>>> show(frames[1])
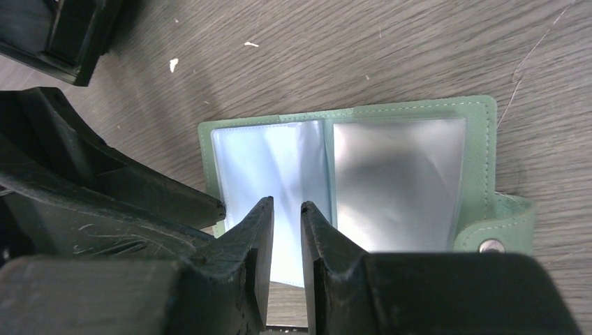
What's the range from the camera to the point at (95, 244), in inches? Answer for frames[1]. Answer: 4.9
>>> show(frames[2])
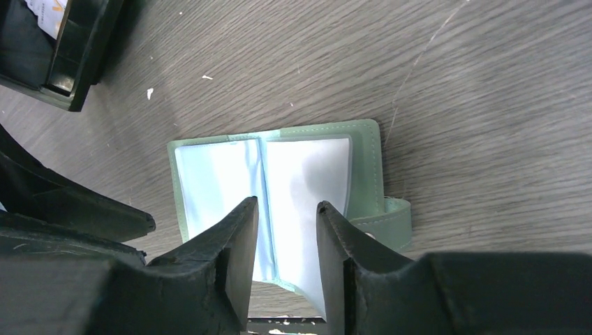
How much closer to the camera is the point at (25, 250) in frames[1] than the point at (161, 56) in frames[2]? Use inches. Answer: 4.3
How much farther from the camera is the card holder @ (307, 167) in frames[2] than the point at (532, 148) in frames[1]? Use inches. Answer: 1.9
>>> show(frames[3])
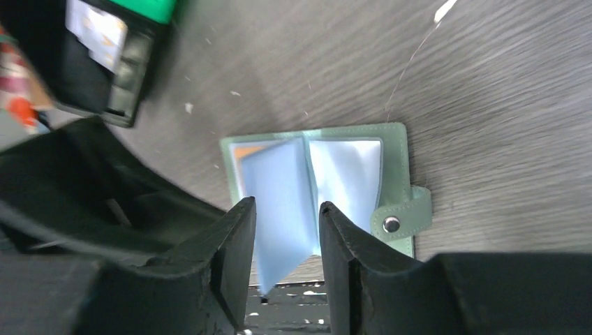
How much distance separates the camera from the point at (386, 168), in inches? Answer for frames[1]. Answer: 5.5
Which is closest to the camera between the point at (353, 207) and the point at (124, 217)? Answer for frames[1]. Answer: point at (124, 217)
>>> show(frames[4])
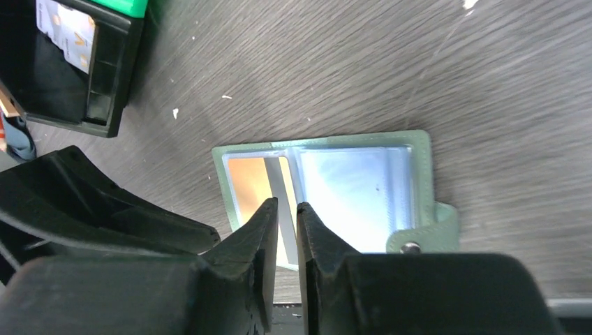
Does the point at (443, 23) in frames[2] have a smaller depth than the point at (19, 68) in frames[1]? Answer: yes
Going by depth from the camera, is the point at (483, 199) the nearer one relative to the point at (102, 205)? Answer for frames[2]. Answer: yes
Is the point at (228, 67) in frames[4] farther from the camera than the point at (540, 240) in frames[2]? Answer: yes
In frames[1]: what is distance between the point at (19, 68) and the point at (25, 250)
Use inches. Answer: 11.3
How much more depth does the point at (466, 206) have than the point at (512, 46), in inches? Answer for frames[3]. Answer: 1.2
